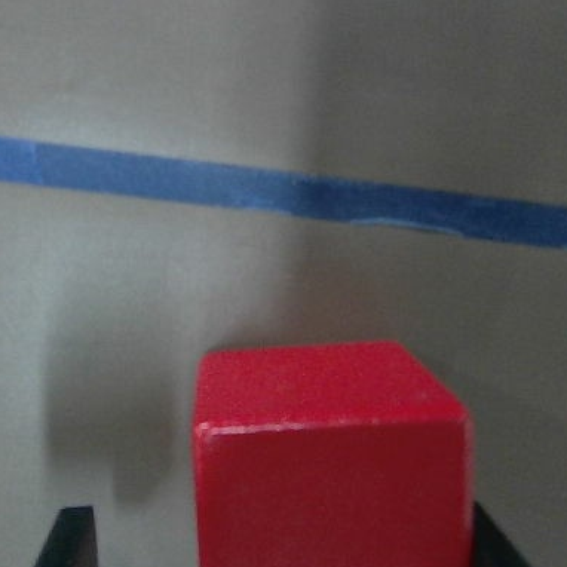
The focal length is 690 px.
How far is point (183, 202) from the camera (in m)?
0.16
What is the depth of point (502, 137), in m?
0.16
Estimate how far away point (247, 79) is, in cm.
15.9
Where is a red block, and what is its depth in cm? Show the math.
Location: (334, 447)
Opposite edges: (196, 489), (469, 489)
Apparent size = 469 - 196 = 273 px
True size ~ 4.8 cm
Distance from the camera = focal length * true size / apparent size = 690 * 4.8 / 273 = 12.1 cm
